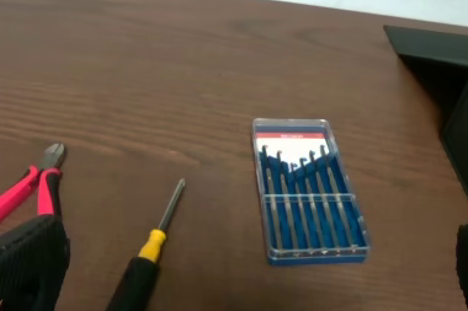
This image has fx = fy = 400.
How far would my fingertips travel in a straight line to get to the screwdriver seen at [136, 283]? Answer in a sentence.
From the fingertips, the distance to the screwdriver seen at [136, 283] comes to 0.166 m.
